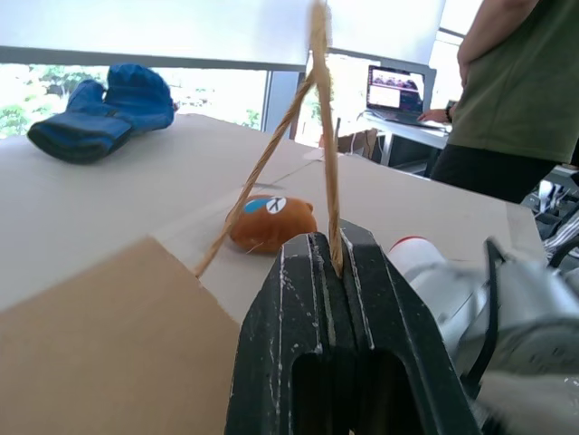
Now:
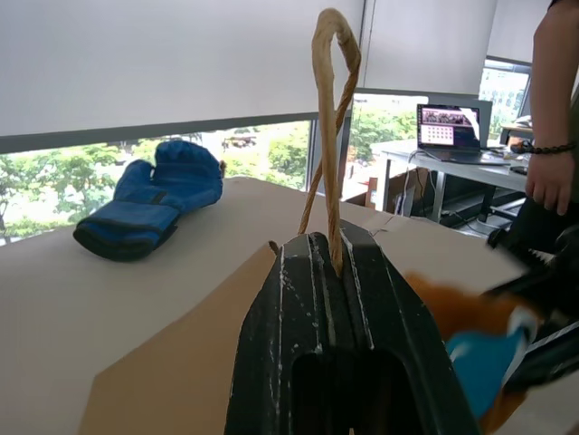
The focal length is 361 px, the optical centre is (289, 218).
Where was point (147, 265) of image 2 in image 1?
[100, 168]
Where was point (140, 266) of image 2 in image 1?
[94, 168]
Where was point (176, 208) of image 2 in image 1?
[129, 123]
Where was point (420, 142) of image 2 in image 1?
[368, 102]
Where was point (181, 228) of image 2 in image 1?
[133, 144]
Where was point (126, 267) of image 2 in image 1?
[79, 168]
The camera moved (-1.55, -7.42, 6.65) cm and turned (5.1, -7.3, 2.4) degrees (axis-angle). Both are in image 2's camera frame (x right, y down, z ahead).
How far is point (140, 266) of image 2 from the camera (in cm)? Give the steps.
Match in image 1: (94, 168)
Lens distortion: small
Corrected for the turn = (94, 168) rotated by (-5.1, 7.3, -2.4) degrees = (150, 209)
Disparity in y = 209 - 266 = -57 px
Pixels from centre = 209 - 218 = -9 px
Depth = (focal length * move down - pixels from centre * move ahead) / disparity = (361 * (-7.42) - (-9) * 6.65) / (-57) = (-2678.62 - (-59.85)) / (-57) = -2618.77 / (-57) = 45.9 cm
